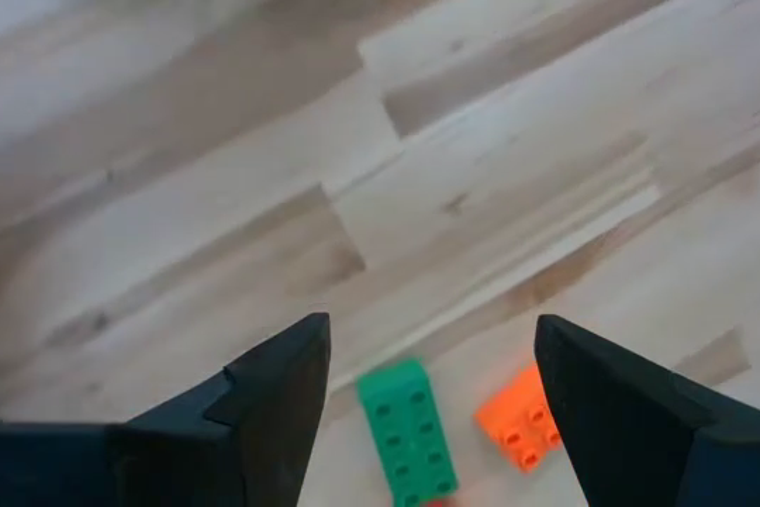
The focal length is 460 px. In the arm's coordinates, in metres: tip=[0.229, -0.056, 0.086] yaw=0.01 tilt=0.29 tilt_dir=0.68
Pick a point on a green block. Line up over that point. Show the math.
Green block: pixel (394, 387)
Spot straight below the gripper: (368, 259)
Gap right in the picture ≈ 0.007 m
Gap up in the picture ≈ -0.056 m
Picture right, in the arm's axes = (cos(yaw), sin(yaw)) = (cos(0.01), sin(0.01)) = (1.000, 0.010)
Picture up, in the arm's axes = (-sin(yaw), cos(yaw)) = (-0.010, 1.000)
Move = gap right * picture right + gap up * picture up = 0.007 * (1.000, 0.010) + (-0.056) * (-0.010, 1.000) = (0.008, -0.056) m
Goal = tip + move = (0.229, -0.056) + (0.008, -0.056) = (0.237, -0.112) m
Length of the move = sqrt(0.008^2 + (-0.056)^2) = 0.057 m
Already lined up (within 0.02 m)? 0.057 >= 0.02, so no
